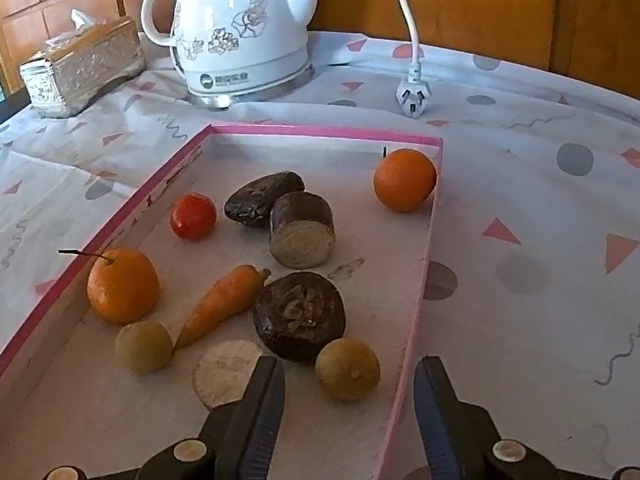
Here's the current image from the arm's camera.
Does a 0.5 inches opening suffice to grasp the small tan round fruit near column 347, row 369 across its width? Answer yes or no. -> no
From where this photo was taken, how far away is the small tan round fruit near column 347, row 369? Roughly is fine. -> 7 inches
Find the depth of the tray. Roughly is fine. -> 7 inches
